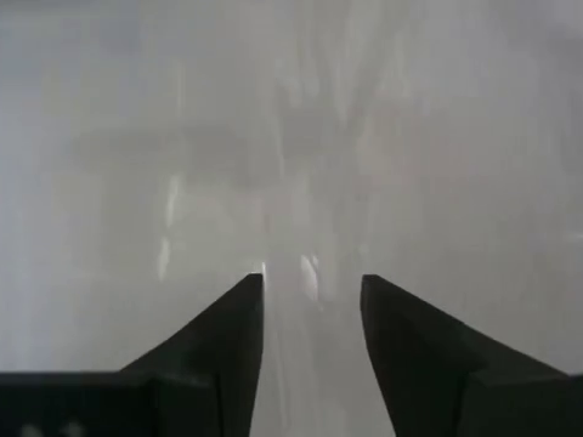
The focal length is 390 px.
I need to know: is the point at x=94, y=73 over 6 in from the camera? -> yes
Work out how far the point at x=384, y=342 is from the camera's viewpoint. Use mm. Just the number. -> 88
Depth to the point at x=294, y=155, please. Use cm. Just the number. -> 24.2
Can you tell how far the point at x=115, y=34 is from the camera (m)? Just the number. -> 0.257
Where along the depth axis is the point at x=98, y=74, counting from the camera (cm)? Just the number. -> 24.8
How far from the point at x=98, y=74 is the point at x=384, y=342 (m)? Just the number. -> 0.247
